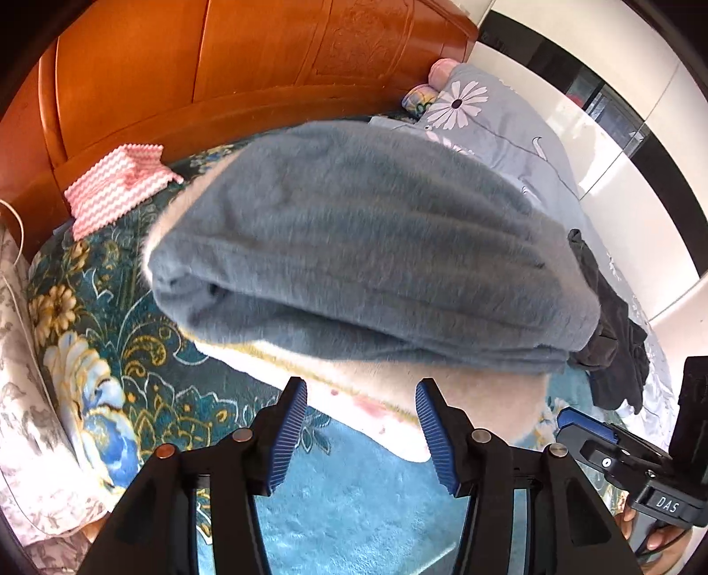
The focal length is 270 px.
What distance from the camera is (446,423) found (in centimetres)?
8.3

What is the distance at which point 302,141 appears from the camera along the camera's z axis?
0.472 feet

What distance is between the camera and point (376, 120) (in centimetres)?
56.1

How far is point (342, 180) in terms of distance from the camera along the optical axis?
0.482 ft

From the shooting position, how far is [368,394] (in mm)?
161

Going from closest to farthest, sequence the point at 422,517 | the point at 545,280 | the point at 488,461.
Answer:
the point at 488,461 < the point at 545,280 < the point at 422,517

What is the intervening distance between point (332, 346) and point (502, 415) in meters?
0.123

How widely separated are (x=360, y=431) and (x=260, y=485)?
22.2 cm

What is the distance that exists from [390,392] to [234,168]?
6.27 inches

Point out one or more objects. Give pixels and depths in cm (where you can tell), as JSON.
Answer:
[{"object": "cream fleece garment", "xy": [464, 398], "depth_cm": 15.3}, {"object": "teal flowered bedspread", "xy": [354, 509], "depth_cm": 23.3}, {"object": "folded blue-grey fleece garment", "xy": [362, 248], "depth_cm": 13.0}, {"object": "orange wooden headboard", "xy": [221, 80]}, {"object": "pink-and-white zigzag cloth", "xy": [115, 186]}]

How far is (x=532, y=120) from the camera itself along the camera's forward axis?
1.968 ft

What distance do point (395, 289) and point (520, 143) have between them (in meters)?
0.879

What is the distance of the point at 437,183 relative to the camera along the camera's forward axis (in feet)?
0.488

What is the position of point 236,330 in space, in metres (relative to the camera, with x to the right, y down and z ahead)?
(-0.059, 0.010, 0.124)

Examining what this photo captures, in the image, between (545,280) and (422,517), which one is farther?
(422,517)

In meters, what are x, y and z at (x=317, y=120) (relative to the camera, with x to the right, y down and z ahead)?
(-0.115, -0.533, 0.622)

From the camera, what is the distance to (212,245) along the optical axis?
0.111 meters

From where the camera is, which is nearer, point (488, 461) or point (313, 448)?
point (488, 461)
